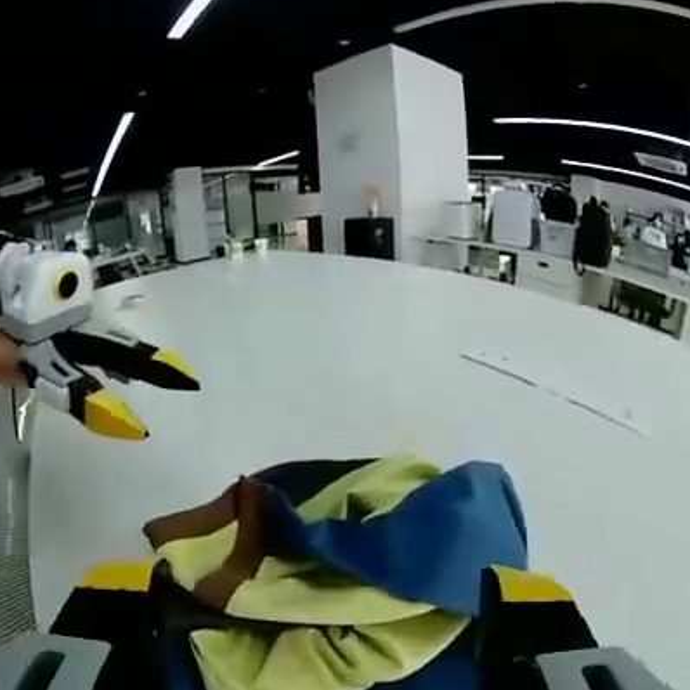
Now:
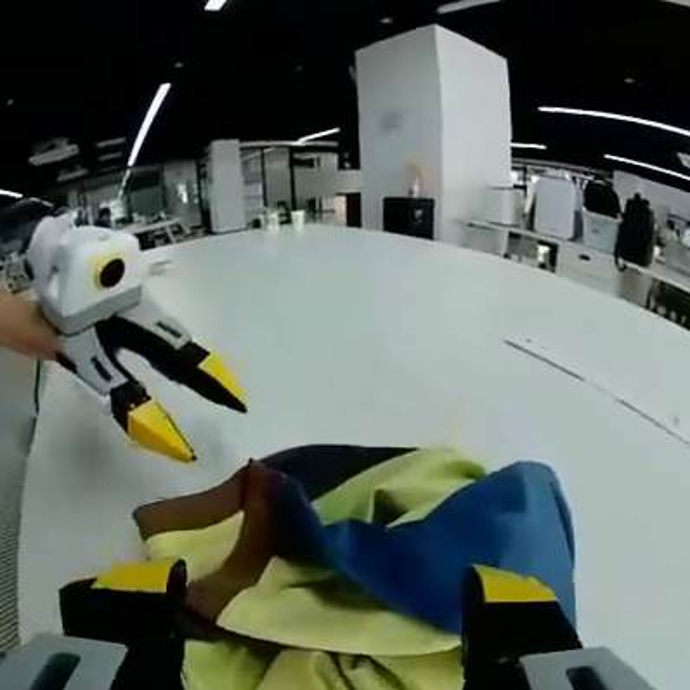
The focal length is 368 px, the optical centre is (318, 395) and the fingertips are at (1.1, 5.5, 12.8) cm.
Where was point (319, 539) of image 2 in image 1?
[304, 536]
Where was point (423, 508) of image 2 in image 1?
[387, 506]
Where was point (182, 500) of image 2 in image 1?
[184, 513]
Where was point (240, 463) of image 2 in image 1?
[231, 480]
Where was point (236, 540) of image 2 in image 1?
[234, 542]
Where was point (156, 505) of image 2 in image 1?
[162, 520]
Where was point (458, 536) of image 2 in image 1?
[418, 525]
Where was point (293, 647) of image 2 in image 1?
[291, 625]
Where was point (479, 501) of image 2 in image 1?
[434, 497]
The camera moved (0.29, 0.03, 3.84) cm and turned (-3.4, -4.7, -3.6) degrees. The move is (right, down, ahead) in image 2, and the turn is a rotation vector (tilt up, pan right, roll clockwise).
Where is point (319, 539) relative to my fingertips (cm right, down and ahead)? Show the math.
Match in image 1: (304, 536)
Lens distortion: small
Corrected for the turn = (304, 536) rotated by (3.4, 4.7, 3.6) degrees = (326, 511)
Shift in y = 511 - 539 = -28 px
Pixels from centre = 511 - 395 = 116 px
Depth = (focal length * move down - pixels from centre * move ahead) / shift = (368 * 0.03 - 116 * 3.84) / (-28) = (11.04 - 445.44) / (-28) = -434.4 / (-28) = 15.5 cm
Right of the camera ~ 0.1 cm
Down from the camera ~ 6.4 cm
Offset = (right, down, depth) - fingertips = (0.1, 6.4, 15.5) - (1.1, 5.5, 12.8) = (-1.0, 0.9, 2.7) cm
Between the fingers? no
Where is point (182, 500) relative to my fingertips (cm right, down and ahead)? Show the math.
Match in image 1: (184, 513)
Lens distortion: too large to triangulate
Depth ~ 17.7 cm
Right of the camera ~ -7.0 cm
Down from the camera ~ 5.5 cm
Offset = (right, down, depth) - fingertips = (-7.0, 5.5, 17.7) - (1.1, 5.5, 12.8) = (-8.1, 0.0, 4.9) cm
Between the fingers? no
